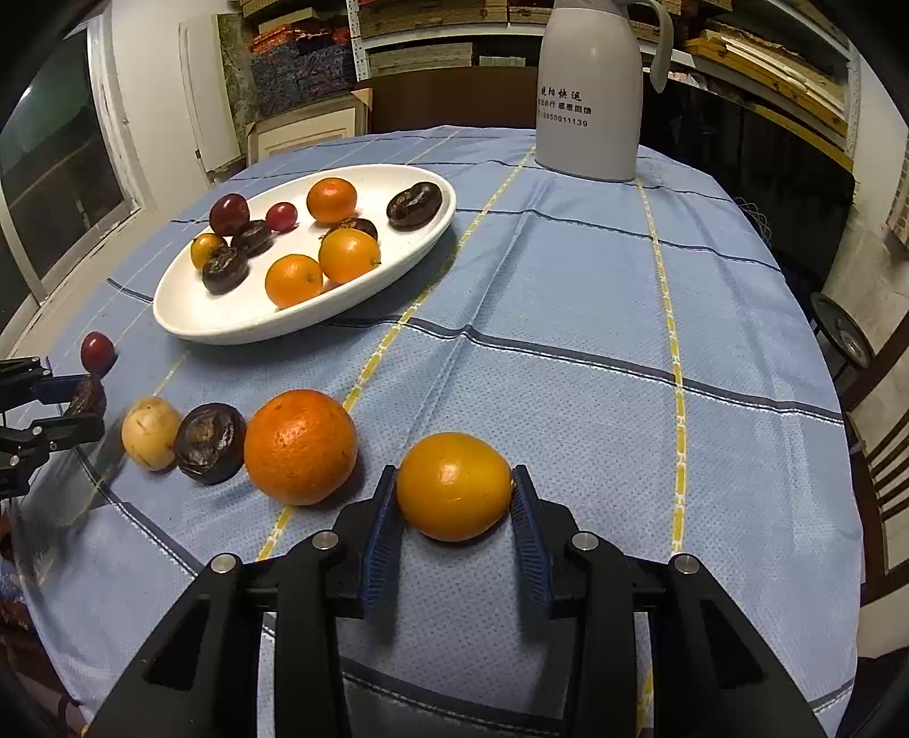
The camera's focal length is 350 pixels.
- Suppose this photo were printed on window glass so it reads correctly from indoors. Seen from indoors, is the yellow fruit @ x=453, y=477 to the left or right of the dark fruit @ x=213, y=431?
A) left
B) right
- B
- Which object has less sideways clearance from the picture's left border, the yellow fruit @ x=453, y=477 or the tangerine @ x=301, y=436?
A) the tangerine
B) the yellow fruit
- A
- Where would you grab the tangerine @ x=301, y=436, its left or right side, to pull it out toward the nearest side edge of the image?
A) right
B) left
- B
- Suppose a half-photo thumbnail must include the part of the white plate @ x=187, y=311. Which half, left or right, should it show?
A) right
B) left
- B
